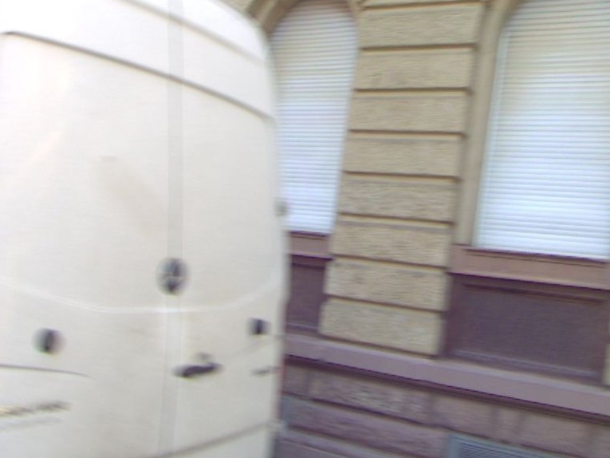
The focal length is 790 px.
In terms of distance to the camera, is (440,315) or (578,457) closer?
(578,457)

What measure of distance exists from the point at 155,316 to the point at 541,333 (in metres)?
3.30

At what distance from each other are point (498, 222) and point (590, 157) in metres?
0.76

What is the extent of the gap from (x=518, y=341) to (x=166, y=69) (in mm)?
3410

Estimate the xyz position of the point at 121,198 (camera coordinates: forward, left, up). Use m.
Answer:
(2.72, 0.63, 0.10)

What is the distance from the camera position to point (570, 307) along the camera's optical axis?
5.24 meters

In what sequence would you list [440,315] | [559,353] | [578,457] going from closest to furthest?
[578,457] → [559,353] → [440,315]

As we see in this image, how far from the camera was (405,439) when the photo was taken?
548cm

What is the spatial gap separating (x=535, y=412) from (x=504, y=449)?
323 mm

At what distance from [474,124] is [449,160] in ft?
1.08

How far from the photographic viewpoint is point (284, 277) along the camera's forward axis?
145 inches

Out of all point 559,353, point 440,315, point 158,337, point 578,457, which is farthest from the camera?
point 440,315

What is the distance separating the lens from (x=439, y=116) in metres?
5.73

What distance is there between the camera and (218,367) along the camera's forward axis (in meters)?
3.15

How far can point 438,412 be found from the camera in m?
5.41

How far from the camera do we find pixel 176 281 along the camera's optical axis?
290 cm

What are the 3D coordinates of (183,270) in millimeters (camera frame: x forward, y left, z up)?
(2942, 453, -153)

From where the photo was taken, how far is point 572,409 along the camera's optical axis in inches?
192

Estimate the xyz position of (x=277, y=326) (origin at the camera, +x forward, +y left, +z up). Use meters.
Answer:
(3.61, 0.12, -0.44)

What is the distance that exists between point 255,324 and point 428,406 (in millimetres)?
2508

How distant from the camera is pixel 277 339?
3.62 meters

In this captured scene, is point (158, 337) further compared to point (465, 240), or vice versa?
point (465, 240)

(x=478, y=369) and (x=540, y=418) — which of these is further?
(x=478, y=369)
